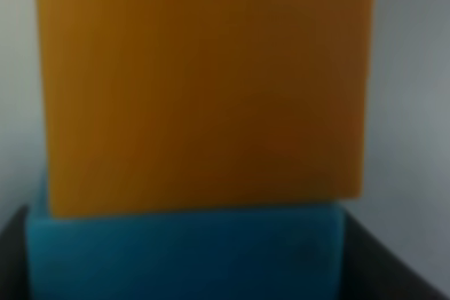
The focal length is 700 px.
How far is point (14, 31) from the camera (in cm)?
11.6
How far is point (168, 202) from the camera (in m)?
0.086
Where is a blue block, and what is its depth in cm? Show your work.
Position in the image: (184, 263)
Opposite edges: (28, 261), (341, 261)
Apparent size = 341 - 28 = 313 px
True size ≈ 4.2 cm
Depth = focal length × true size / apparent size = 700 × 4.2 / 313 = 9.4 cm
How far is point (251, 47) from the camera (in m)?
0.080
